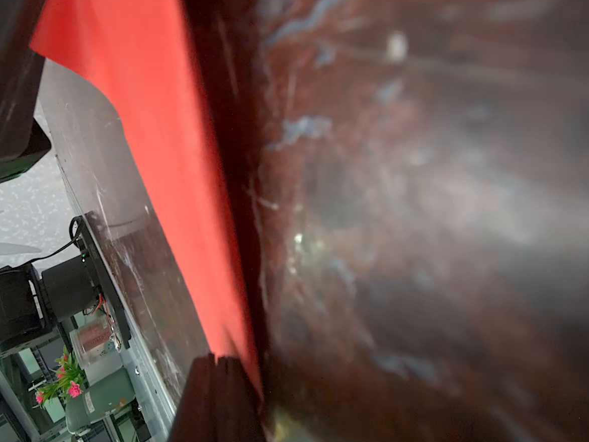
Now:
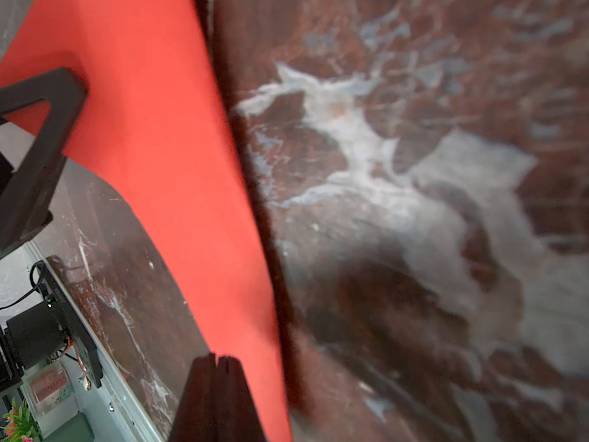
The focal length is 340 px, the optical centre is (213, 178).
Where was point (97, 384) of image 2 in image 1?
[125, 345]
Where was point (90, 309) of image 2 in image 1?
[115, 266]
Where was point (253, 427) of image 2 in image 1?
on the gripper
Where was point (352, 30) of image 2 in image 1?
out of view
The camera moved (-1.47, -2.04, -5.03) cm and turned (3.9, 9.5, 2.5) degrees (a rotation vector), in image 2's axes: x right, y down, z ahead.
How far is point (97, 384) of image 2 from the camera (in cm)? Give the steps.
Same point in image 1: (125, 345)
Lens distortion: small, but non-square pixels can throw off triangulation
Depth by eye ≈ 39.7 cm
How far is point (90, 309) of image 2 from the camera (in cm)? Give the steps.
Same point in image 1: (115, 266)
Lens distortion: small, but non-square pixels can throw off triangulation
Depth by eye ≈ 34.1 cm
